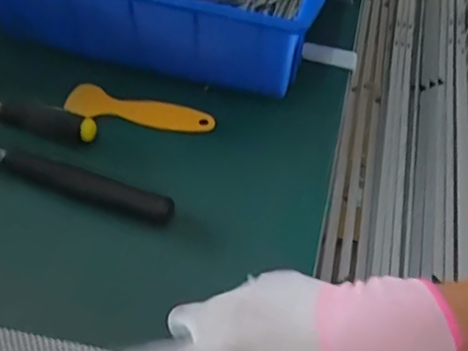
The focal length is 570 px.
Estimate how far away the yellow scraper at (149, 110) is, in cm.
48.6
